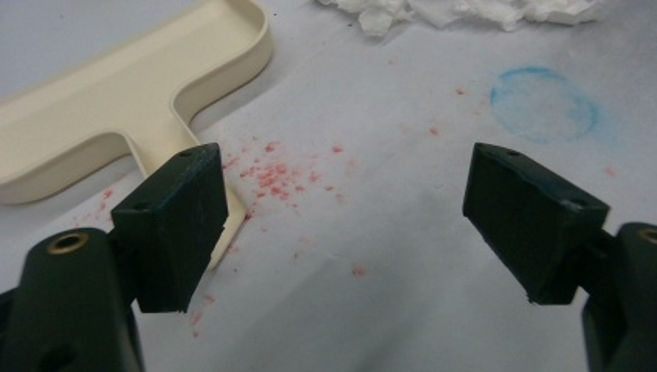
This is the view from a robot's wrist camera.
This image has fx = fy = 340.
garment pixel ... no garment in this image
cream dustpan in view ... yes
